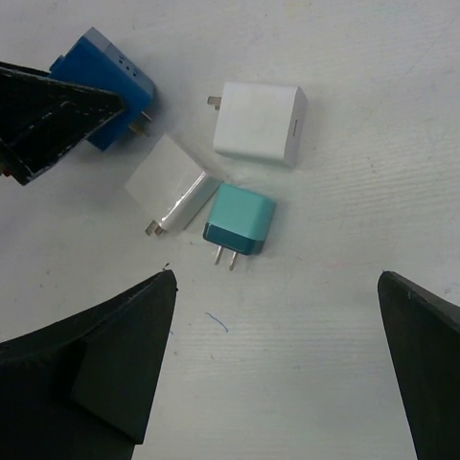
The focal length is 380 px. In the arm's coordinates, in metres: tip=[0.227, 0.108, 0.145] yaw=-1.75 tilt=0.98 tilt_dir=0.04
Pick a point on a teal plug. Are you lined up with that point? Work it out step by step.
Teal plug: at (239, 220)
Going straight down, the gripper lands at: (334, 273)
Offset right in the picture ≈ -0.062 m
Offset up in the picture ≈ 0.036 m
Picture right, in the arm's axes = (cos(yaw), sin(yaw)) = (cos(-1.75), sin(-1.75)) = (-0.178, -0.984)
Picture up, in the arm's axes = (-sin(yaw), cos(yaw)) = (0.984, -0.178)
Move = offset right × picture right + offset up × picture up = -0.062 × (-0.178, -0.984) + 0.036 × (0.984, -0.178) = (0.046, 0.055) m
New position = tip + move = (0.227, 0.108) + (0.046, 0.055) = (0.273, 0.163) m
Distance to move = √(0.046² + 0.055²) = 0.072 m
Lined up (within 0.02 m)? 0.072 ≥ 0.02, so no
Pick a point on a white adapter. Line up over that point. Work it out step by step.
White adapter: at (260, 122)
Going straight down, the gripper lands at: (334, 273)
Offset right in the picture ≈ -0.044 m
Offset up in the picture ≈ 0.104 m
Picture right, in the arm's axes = (cos(yaw), sin(yaw)) = (cos(-1.75), sin(-1.75)) = (-0.178, -0.984)
Picture up, in the arm's axes = (-sin(yaw), cos(yaw)) = (0.984, -0.178)
Move = offset right × picture right + offset up × picture up = -0.044 × (-0.178, -0.984) + 0.104 × (0.984, -0.178) = (0.110, 0.025) m
New position = tip + move = (0.227, 0.108) + (0.110, 0.025) = (0.337, 0.133) m
Distance to move = √(0.110² + 0.025²) = 0.113 m
Lined up before moving (within 0.02 m)? 0.113 ≥ 0.02, so no
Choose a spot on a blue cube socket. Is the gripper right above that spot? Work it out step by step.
Blue cube socket: at (94, 62)
Going straight down, the gripper lands at: (334, 273)
Offset right in the picture ≈ -0.148 m
Offset up in the picture ≈ 0.142 m
Picture right, in the arm's axes = (cos(yaw), sin(yaw)) = (cos(-1.75), sin(-1.75)) = (-0.178, -0.984)
Picture up, in the arm's axes = (-sin(yaw), cos(yaw)) = (0.984, -0.178)
Move = offset right × picture right + offset up × picture up = -0.148 × (-0.178, -0.984) + 0.142 × (0.984, -0.178) = (0.166, 0.120) m
New position = tip + move = (0.227, 0.108) + (0.166, 0.120) = (0.393, 0.228) m
Distance to move = √(0.166² + 0.120²) = 0.205 m
Lined up (within 0.02 m)? 0.205 ≥ 0.02, so no
